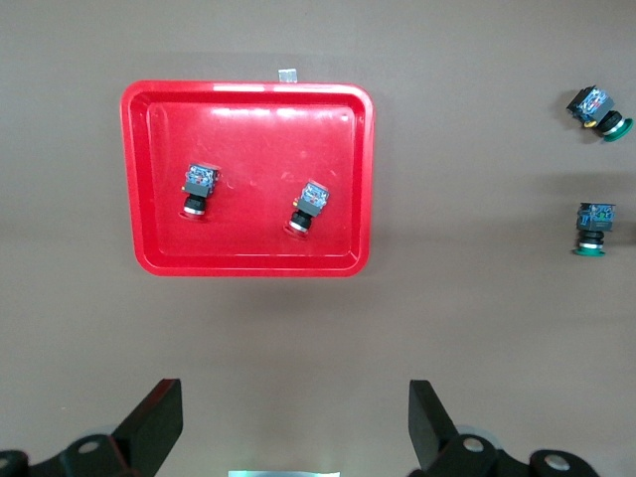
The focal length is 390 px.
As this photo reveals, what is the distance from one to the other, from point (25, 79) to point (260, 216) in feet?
1.18

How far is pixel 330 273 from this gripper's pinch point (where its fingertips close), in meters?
0.39

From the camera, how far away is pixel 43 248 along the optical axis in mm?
564

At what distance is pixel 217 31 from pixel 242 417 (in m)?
0.59

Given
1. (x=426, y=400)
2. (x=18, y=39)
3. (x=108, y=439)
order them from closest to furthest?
(x=108, y=439) → (x=426, y=400) → (x=18, y=39)

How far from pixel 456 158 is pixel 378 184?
11.8 centimetres

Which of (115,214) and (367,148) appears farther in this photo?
(115,214)

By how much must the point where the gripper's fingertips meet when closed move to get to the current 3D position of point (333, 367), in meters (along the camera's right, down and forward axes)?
(0.030, 0.139, 0.458)

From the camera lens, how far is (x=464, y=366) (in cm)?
62.9

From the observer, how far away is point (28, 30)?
1.628 feet

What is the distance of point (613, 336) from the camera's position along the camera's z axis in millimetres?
624

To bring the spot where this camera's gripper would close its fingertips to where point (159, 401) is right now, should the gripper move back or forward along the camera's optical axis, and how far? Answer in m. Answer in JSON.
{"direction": "back", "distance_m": 0.034}

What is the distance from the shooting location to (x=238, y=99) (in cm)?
51.6

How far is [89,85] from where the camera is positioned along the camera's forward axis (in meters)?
0.51

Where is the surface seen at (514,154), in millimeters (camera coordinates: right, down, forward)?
(279, -128, 552)

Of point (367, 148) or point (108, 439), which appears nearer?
point (108, 439)

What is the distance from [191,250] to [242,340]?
16.2cm

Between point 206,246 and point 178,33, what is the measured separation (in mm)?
290

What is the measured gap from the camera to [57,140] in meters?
0.53

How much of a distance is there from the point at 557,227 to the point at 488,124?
7.57 inches

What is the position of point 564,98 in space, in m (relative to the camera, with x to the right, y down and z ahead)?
(0.342, -0.202, 0.536)

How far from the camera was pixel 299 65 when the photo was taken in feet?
1.69

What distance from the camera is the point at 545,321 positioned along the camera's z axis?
0.61m

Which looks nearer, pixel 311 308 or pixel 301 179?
pixel 301 179

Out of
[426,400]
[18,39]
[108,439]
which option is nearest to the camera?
[108,439]

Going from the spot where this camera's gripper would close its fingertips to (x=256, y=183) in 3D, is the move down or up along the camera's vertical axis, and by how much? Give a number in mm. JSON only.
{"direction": "up", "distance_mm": 147}

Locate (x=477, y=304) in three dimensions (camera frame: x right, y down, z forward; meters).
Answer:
(0.246, 0.097, 0.604)
